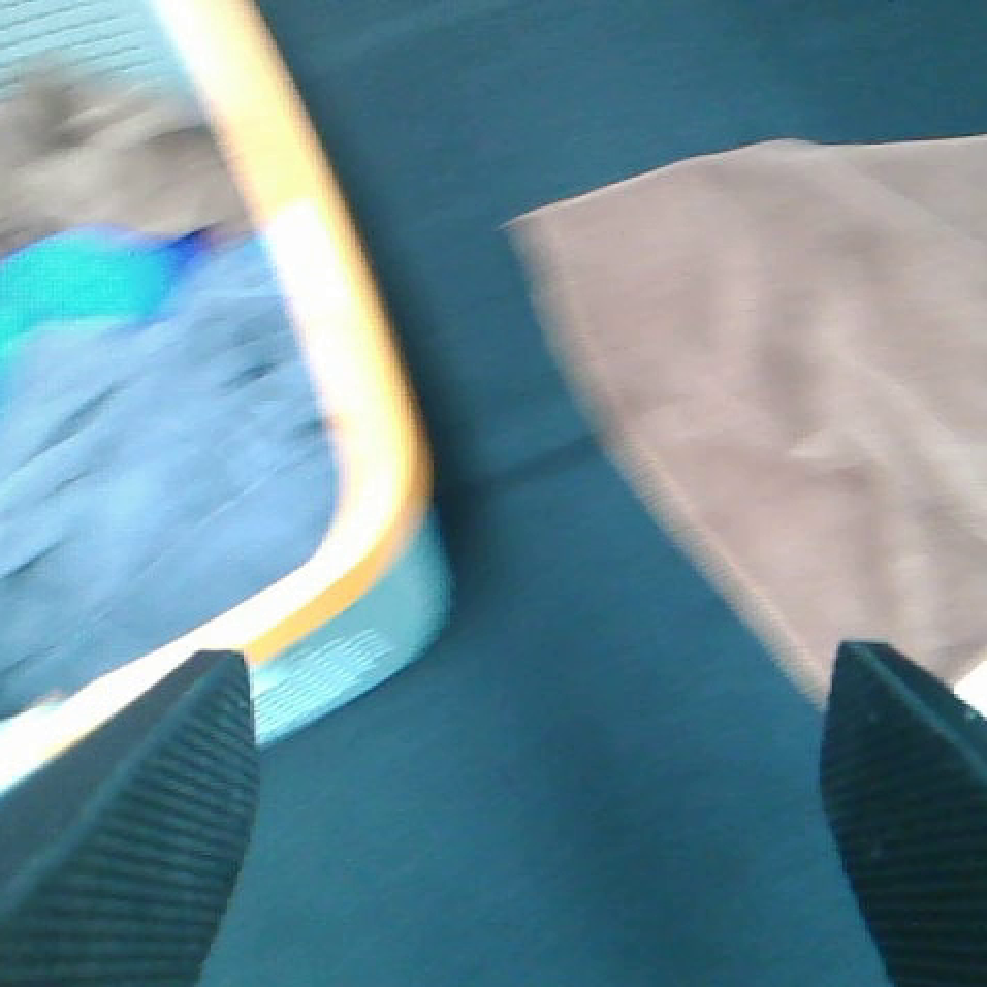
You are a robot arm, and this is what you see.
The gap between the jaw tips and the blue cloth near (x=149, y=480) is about thirty-five centimetres.
